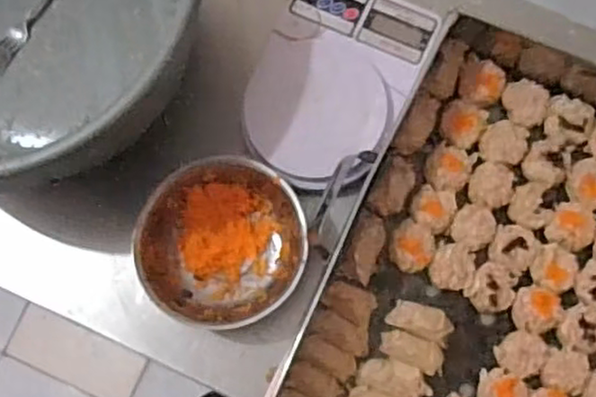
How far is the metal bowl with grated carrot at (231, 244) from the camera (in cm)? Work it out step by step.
Opposite edges: (131, 247), (308, 246)
Real size: about 17.1 cm
Size in pixels = sqrt((308 - 131)^2 + (247 - 246)^2) = 177 px
Focal length: about 670 px
Depth = focal length * real size / size in pixels = 670 * 17.1 / 177 = 64.7 cm
